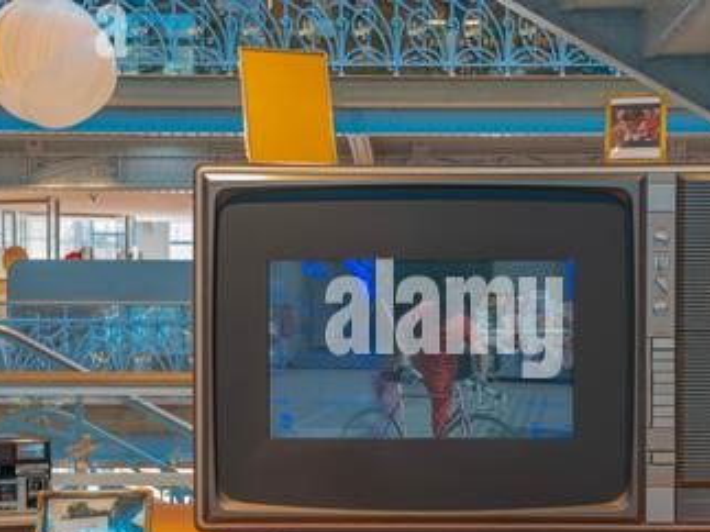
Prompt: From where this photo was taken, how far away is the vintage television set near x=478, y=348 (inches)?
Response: 82.5 inches or so.

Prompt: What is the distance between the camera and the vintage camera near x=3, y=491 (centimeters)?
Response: Close to 211.9 centimeters.

